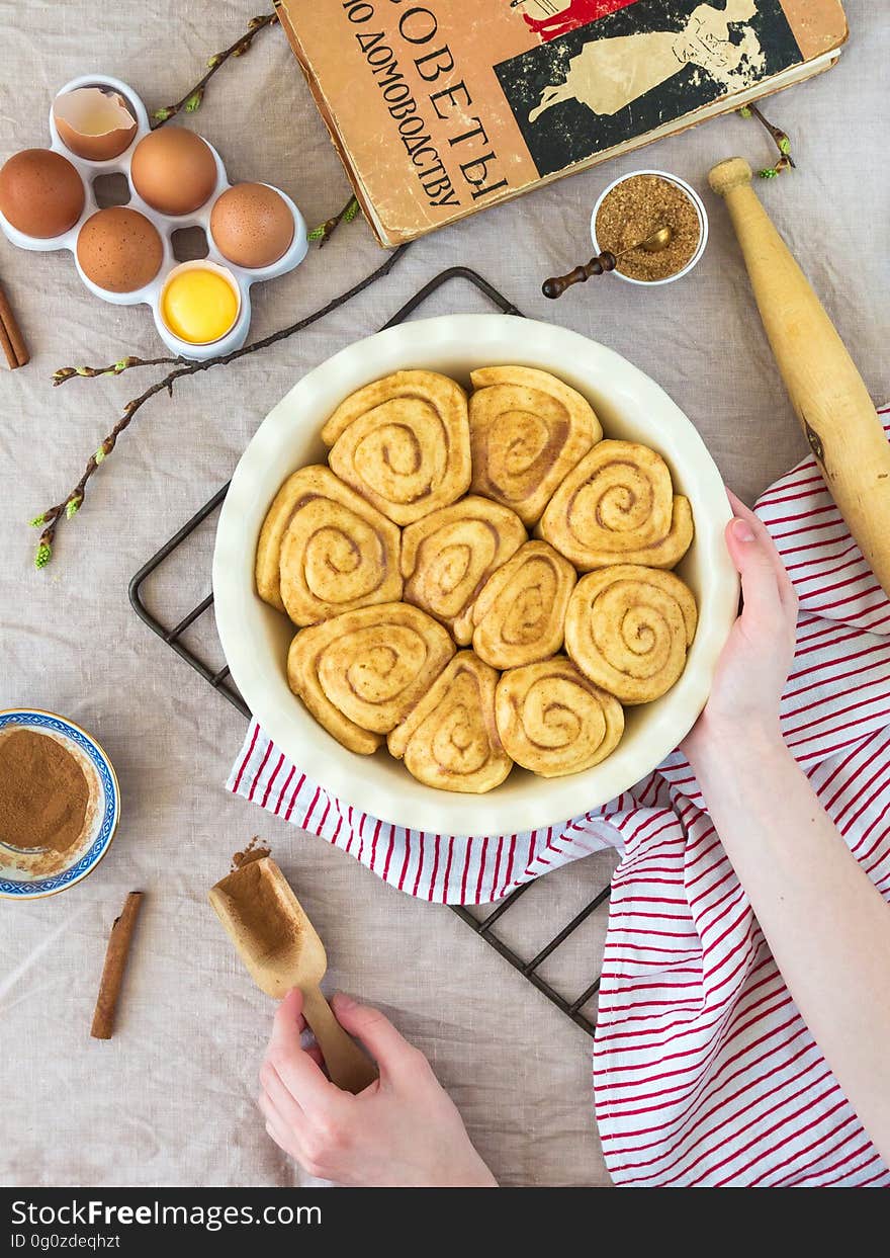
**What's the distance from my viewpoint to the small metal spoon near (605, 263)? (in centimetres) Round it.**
roughly 80 centimetres

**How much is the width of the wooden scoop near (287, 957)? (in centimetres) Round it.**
roughly 4 centimetres

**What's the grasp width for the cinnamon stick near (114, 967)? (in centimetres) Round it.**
roughly 1 centimetre

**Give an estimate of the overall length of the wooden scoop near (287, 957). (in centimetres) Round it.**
roughly 14 centimetres

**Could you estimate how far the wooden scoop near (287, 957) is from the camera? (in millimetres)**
roughly 827 millimetres

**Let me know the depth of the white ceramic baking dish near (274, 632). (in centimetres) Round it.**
roughly 72 centimetres

